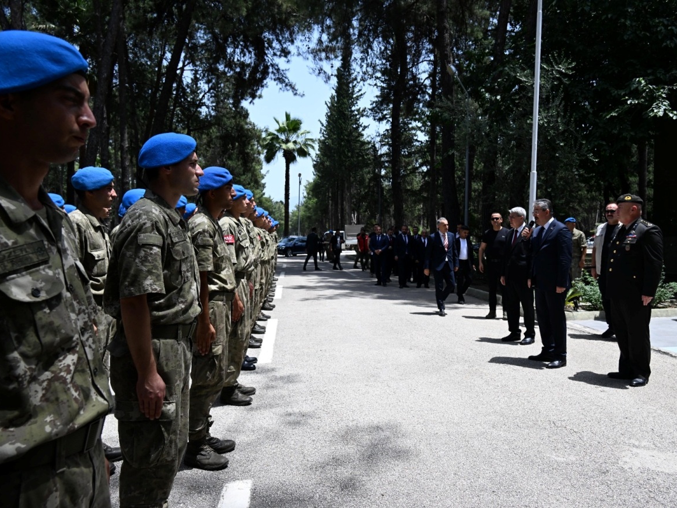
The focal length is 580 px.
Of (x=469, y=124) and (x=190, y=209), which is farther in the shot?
(x=469, y=124)

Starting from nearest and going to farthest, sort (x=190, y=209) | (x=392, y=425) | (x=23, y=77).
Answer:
1. (x=23, y=77)
2. (x=392, y=425)
3. (x=190, y=209)

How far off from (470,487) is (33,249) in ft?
10.4

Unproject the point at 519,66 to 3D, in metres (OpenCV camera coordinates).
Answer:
(5.21, -5.41, 16.66)

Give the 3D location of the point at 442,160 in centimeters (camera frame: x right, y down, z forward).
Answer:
(388, -347, 2149)

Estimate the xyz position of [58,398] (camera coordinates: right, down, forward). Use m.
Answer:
(-0.75, 0.38, 1.54)

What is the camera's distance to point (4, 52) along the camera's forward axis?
1521 mm

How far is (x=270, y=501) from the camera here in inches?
138

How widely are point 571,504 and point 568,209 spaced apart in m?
14.5

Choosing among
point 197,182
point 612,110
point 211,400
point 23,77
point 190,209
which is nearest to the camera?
point 23,77

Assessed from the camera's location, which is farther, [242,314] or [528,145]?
[528,145]

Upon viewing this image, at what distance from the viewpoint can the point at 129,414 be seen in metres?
2.64

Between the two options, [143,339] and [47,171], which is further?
[143,339]

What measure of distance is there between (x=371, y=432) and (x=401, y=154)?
161 ft

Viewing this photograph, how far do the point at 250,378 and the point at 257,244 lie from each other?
2.66m

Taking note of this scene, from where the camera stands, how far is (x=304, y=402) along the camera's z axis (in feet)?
18.4

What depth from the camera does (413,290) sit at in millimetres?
17769

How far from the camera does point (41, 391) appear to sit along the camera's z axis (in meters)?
1.50

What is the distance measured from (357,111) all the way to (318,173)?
1492 centimetres

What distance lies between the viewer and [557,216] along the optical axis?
16.6 meters

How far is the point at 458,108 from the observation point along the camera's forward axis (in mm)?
18506

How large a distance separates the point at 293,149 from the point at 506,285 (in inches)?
1842

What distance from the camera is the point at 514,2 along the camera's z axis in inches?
901
